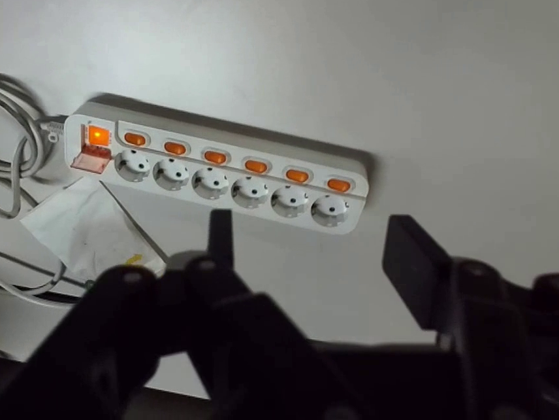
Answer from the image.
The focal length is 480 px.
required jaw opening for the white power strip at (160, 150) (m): 0.09
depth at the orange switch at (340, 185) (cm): 47
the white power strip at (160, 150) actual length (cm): 31
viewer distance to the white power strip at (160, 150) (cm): 49
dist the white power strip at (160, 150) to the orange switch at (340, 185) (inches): 7
